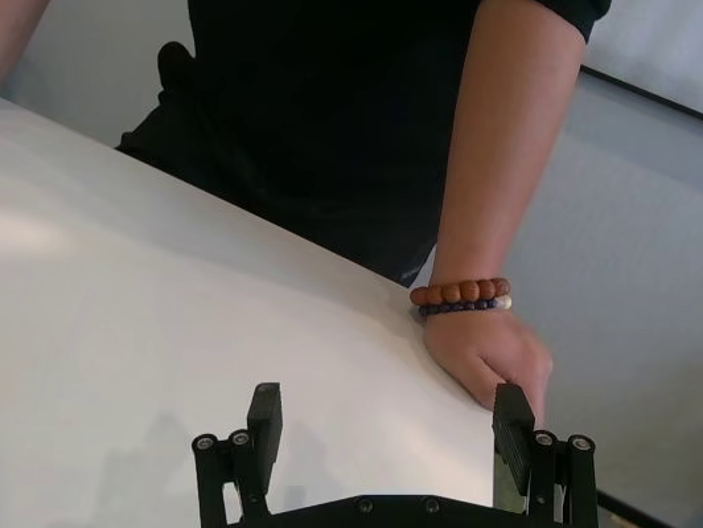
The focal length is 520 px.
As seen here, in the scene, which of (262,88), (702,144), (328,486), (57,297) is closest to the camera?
(328,486)

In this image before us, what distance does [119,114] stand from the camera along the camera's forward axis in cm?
147.7

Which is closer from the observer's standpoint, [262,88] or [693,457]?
[262,88]

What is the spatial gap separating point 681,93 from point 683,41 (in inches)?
3.85

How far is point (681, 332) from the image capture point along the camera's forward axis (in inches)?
48.00

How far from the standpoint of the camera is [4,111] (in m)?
0.477

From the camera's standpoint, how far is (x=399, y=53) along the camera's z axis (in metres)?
0.440

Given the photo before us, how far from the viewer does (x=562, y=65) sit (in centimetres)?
35.0

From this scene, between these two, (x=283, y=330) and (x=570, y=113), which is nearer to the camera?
(x=283, y=330)

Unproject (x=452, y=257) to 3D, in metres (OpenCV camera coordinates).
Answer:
(0.072, -0.005, 0.373)

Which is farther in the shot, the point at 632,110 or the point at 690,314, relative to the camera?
the point at 690,314

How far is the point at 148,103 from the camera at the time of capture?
1.434m

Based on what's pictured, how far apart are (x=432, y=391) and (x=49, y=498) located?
0.222m

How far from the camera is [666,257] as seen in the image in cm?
116.8

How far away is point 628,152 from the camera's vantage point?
1.112m

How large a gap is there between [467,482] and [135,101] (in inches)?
57.35

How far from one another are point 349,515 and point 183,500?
0.145 m

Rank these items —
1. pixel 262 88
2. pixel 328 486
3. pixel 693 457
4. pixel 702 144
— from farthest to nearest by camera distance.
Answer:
pixel 693 457 → pixel 702 144 → pixel 262 88 → pixel 328 486

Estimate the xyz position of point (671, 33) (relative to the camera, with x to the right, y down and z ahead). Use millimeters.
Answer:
(627, -450, 1002)

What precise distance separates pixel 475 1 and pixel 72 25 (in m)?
1.417

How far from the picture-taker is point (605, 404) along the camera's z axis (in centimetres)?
135.7

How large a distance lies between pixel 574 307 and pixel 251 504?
1286mm

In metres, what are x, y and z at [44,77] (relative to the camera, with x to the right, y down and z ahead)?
(-0.905, -0.549, 1.515)
